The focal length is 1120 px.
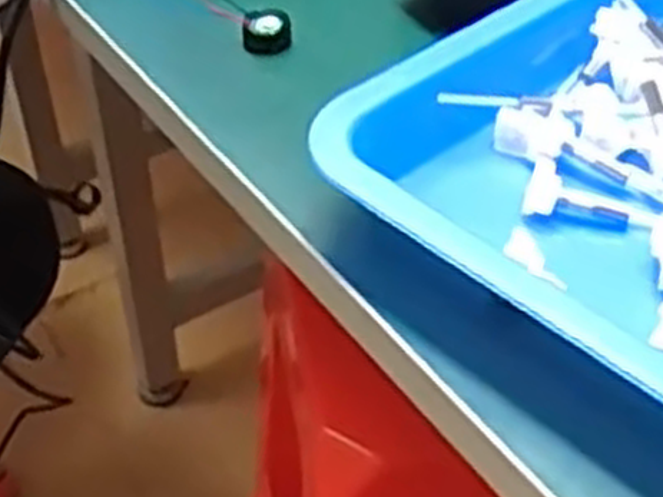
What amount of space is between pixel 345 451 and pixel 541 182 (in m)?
0.33

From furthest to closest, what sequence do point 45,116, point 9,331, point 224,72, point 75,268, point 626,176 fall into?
point 75,268, point 45,116, point 9,331, point 224,72, point 626,176

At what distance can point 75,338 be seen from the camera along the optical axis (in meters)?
1.45

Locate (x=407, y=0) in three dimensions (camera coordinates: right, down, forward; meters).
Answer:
(0.035, -0.113, 0.509)

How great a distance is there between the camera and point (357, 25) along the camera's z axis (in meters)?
0.50

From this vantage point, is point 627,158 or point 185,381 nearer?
point 627,158

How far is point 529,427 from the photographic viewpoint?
0.32 metres

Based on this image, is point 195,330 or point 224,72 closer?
point 224,72

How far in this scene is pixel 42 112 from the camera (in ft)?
4.63

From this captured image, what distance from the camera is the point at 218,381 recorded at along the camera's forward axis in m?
1.37

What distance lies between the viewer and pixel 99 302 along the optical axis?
1.49m

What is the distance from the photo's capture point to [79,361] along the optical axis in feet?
4.61

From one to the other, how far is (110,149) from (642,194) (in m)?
0.83

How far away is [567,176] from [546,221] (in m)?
0.02

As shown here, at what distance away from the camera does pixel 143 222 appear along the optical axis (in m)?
1.20

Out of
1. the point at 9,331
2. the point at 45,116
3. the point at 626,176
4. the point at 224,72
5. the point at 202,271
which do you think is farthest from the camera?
the point at 45,116

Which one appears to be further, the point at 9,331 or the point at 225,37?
the point at 9,331

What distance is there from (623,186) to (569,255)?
0.112 feet

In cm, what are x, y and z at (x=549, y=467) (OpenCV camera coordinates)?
(6.0, 6.0, 31.1)

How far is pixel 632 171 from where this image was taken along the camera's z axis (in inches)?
15.58

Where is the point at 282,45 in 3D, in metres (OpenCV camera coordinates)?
(-0.021, -0.088, 0.483)

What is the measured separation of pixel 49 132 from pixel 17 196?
61.1 cm

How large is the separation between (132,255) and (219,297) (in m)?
0.13
